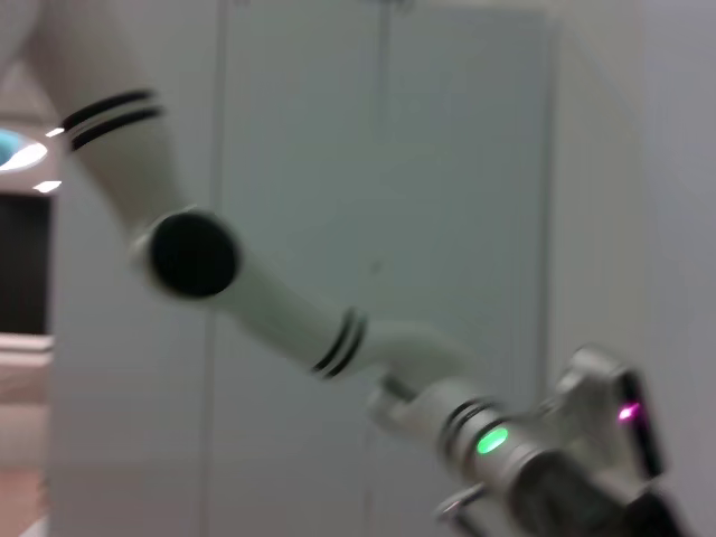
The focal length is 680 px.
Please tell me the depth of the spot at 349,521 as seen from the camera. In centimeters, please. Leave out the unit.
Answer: 149.3
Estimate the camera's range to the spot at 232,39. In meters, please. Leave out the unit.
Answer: 1.592
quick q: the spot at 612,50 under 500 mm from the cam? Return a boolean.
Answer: false
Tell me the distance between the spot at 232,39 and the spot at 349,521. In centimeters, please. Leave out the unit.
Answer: 112.9
